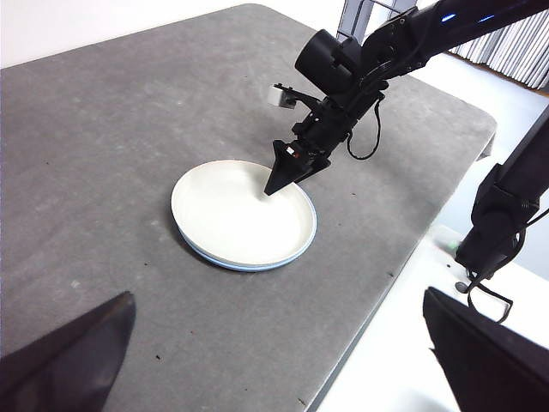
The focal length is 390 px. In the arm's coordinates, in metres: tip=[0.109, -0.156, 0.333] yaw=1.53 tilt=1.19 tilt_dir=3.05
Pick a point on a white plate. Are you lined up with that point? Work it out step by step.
White plate: at (244, 229)
Spot straight below the gripper: below the image
Gap right in the image ≈ -0.017 m
Gap up in the image ≈ 0.308 m
Image right, in the arm's axes = (cos(yaw), sin(yaw)) = (cos(1.53), sin(1.53)) = (0.041, 0.999)
Image up, in the arm's axes = (-sin(yaw), cos(yaw)) = (-0.999, 0.041)
Move = gap right × image right + gap up × image up = -0.017 × (0.041, 0.999) + 0.308 × (-0.999, 0.041) = (-0.308, -0.004) m
Target = tip + move = (0.109, -0.156) + (-0.308, -0.004) = (-0.199, -0.160) m
Distance to move = √((-0.308)² + (-0.004)²) = 0.308 m
Lined up (within 0.02 m)? 0.308 ≥ 0.02, so no
